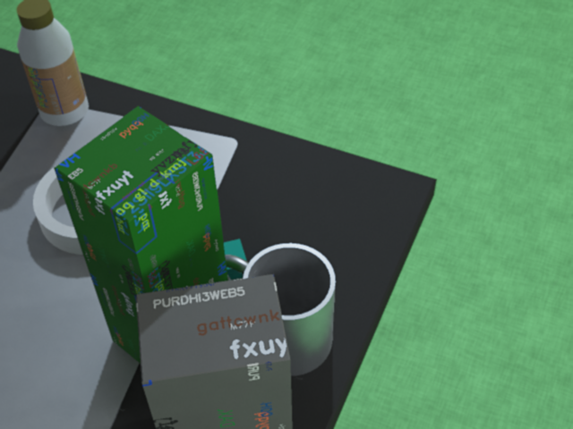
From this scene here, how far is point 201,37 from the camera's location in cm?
194.3

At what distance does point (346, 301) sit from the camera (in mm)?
708

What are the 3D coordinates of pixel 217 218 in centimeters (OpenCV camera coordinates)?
(-4.6, 0.3, 57.5)

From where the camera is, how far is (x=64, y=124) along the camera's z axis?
0.839m

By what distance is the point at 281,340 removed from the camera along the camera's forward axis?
19.61 inches

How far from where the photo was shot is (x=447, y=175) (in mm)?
1667

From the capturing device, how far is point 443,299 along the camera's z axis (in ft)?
4.879

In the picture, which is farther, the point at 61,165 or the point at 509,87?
the point at 509,87

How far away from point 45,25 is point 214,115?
0.181 meters

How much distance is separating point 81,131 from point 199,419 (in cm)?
39.6

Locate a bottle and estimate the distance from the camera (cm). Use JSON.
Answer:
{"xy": [50, 64], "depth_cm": 78.0}

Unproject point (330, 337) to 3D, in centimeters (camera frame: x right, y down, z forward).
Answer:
(3.4, 9.5, 66.3)

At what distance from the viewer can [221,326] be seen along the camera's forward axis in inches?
19.86

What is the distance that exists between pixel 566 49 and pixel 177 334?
1610 millimetres

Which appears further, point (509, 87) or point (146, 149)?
point (509, 87)

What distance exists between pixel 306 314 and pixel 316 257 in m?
0.052

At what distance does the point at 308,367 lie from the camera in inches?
26.04

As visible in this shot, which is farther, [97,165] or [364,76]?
[364,76]
